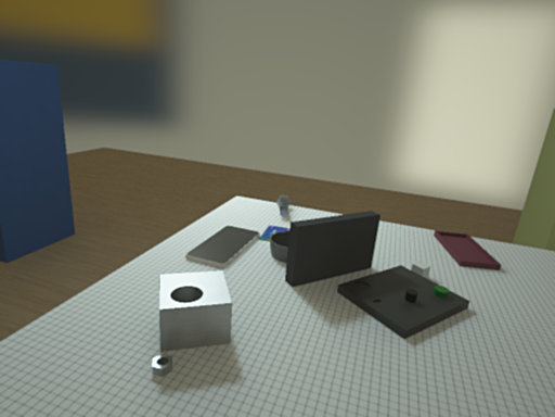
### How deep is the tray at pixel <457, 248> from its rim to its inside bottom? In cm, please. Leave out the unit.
0.8

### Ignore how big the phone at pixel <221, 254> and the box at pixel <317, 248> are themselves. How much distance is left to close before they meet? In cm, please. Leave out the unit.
10.0

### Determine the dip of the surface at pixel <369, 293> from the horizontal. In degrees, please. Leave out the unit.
5

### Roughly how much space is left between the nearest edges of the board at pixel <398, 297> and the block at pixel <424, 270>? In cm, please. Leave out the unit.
0.8

